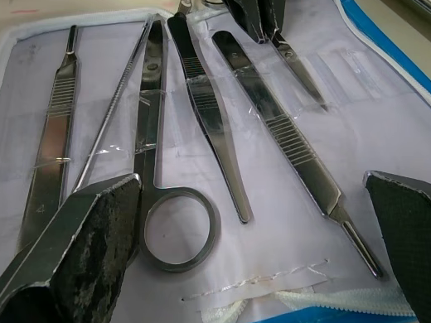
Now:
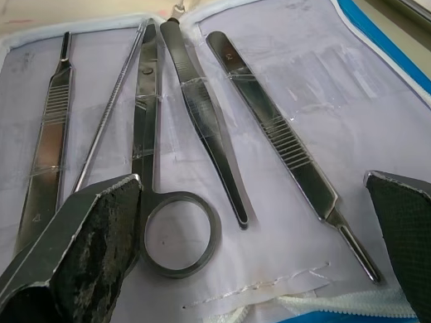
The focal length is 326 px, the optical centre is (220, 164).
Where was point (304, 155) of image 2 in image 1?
[308, 152]
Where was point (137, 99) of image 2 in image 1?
[141, 94]
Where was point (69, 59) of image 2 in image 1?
[75, 52]
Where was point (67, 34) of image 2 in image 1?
[74, 27]
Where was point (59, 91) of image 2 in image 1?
[64, 84]
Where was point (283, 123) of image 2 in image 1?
[287, 121]
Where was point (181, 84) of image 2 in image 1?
[187, 79]
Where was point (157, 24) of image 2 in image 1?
[164, 19]
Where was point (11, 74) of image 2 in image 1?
[17, 65]
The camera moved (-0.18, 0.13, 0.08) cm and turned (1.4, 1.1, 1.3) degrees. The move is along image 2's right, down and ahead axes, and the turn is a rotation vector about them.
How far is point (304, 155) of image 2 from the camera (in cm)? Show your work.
In image 1: (308, 152)
Lens distortion: small
With the camera's turn undone = (308, 152) rotated by (-1.4, -1.1, -1.3) degrees = (301, 158)
Disparity in x = 301 - 304 = -3 px, too small to triangulate
Depth: about 11.0 cm
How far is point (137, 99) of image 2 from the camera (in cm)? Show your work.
In image 1: (141, 94)
Lens distortion: small
With the camera's turn undone = (141, 94) rotated by (-1.4, -1.1, -1.3) degrees = (133, 104)
Disparity in y = 104 - 99 = 5 px, too small to triangulate
Depth: about 13.0 cm
